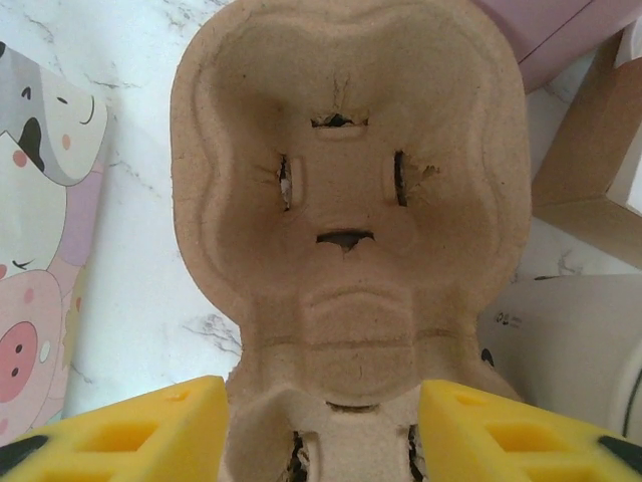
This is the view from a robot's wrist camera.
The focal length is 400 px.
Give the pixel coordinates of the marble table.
column 150, row 271

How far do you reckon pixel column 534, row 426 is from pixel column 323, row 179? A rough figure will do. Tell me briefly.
It's about 112 mm.

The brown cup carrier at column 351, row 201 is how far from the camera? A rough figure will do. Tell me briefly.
I'd estimate 158 mm.

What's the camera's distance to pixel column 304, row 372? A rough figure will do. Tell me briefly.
Pixel column 304, row 372 sits about 117 mm away.

